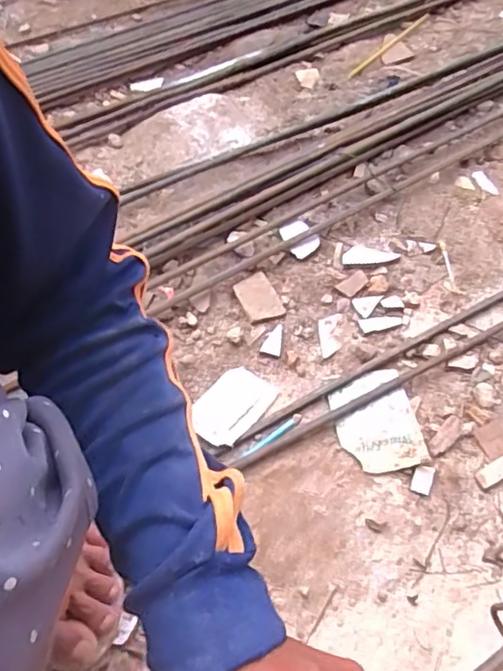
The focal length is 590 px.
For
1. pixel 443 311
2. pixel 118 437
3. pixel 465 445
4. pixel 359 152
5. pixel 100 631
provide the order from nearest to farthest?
pixel 118 437, pixel 100 631, pixel 465 445, pixel 443 311, pixel 359 152

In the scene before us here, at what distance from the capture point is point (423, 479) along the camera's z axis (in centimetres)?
59.3

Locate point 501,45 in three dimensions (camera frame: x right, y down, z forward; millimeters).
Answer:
(410, -476, 930)

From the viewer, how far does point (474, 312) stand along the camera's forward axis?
2.256 ft

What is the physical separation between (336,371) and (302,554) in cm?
19.2

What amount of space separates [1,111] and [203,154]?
574 millimetres

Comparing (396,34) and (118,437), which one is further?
(396,34)

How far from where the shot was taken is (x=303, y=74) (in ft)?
2.871

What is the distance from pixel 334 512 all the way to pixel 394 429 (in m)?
0.106

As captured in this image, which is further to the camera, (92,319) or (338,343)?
(338,343)

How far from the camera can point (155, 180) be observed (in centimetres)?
76.1

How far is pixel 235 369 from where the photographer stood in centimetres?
64.8

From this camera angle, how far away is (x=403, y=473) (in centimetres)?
59.5

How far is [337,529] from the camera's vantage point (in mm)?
568

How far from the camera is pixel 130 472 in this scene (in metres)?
0.303

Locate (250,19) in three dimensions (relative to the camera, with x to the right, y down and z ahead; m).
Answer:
(-0.002, -0.522, 0.941)

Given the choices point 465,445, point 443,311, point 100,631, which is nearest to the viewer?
point 100,631

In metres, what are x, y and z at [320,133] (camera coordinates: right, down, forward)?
(0.096, -0.281, 0.801)

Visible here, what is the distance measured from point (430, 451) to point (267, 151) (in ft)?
1.450

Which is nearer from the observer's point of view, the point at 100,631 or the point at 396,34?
the point at 100,631

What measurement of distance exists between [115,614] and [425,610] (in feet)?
0.891

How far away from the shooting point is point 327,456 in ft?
1.973

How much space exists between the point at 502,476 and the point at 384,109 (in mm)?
530
